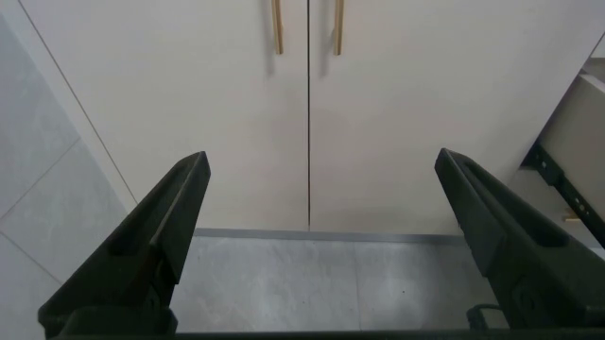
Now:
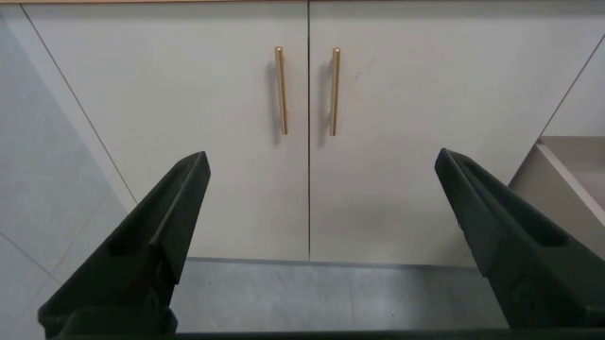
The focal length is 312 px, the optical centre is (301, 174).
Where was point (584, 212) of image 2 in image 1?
out of view
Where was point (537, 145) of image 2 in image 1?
[581, 76]
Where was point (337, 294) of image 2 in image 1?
[341, 270]
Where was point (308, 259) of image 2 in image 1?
[308, 229]
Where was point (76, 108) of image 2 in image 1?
[25, 22]
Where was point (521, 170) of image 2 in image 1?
[557, 111]
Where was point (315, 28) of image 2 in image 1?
out of view
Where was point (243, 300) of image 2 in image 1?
[235, 277]
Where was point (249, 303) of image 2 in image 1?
[242, 280]
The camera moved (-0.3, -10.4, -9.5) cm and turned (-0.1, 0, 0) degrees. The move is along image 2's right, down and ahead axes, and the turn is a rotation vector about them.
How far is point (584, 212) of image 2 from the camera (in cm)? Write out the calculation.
In image 1: out of view, so can't triangulate
Estimated depth ≈ 49.1 cm
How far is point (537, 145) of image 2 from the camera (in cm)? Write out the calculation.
In image 1: (581, 76)
Lens distortion: small
Without the rotation = (581, 76) rotated by (0.1, 0, 0) degrees = (581, 75)
Disparity in y = 75 - 145 = -70 px
Pixels from centre = 75 - 174 = -99 px
Depth = (focal length * move down - pixels from centre * move ahead) / disparity = (312 * (-10.4) - (-99) * (-9.5)) / (-70) = (-3244.8 - 940.5) / (-70) = -4185.3 / (-70) = 59.8 cm
